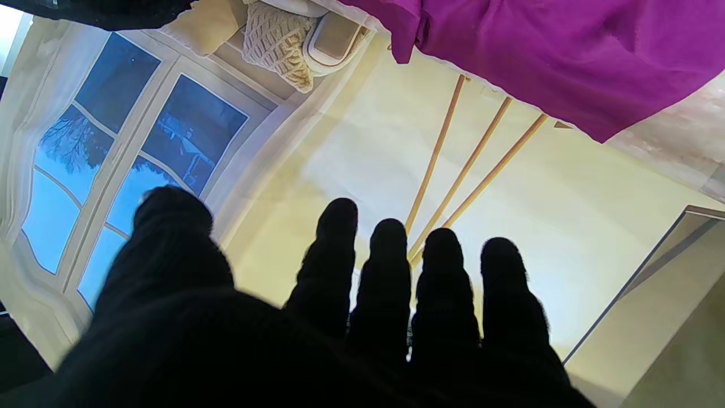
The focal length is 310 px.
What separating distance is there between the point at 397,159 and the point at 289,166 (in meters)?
0.236

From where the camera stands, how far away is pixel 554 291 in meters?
0.507

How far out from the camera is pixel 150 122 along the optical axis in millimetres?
761

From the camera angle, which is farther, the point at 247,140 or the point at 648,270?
the point at 247,140

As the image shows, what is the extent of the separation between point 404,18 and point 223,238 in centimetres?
57.2

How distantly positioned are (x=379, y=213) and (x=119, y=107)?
721 mm

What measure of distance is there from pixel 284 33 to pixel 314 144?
0.924 ft

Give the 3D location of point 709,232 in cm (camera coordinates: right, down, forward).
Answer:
(47.2, 4.5, 41.4)

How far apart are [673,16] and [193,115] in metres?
0.819

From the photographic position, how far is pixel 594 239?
1.579ft

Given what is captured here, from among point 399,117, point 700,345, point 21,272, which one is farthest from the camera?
point 21,272

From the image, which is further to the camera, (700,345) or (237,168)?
(237,168)

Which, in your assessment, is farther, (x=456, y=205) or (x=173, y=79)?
(x=173, y=79)

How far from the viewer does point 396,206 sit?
0.637 m

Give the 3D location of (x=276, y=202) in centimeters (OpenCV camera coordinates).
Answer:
(-19.3, 0.4, 67.0)

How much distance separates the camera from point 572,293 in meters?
0.496

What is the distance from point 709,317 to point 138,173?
1119mm

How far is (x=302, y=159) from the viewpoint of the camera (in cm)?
67.6

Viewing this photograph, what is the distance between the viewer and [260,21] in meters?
0.739

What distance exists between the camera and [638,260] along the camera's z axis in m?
0.454

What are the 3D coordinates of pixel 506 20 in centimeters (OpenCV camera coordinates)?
(12.0, -15.3, 26.2)

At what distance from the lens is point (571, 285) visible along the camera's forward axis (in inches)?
19.55

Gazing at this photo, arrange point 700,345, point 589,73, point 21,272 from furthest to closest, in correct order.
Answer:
point 21,272 > point 700,345 > point 589,73
